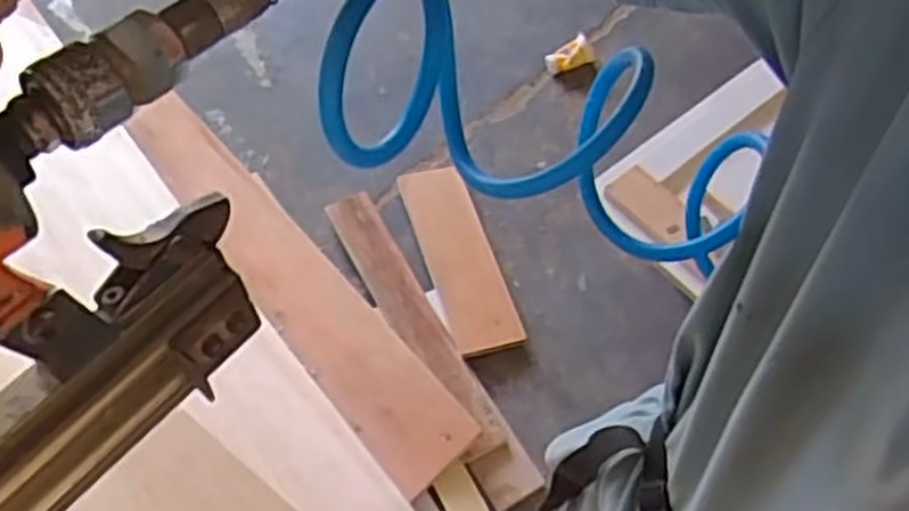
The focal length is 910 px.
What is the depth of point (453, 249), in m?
1.673
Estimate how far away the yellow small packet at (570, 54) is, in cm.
187.1
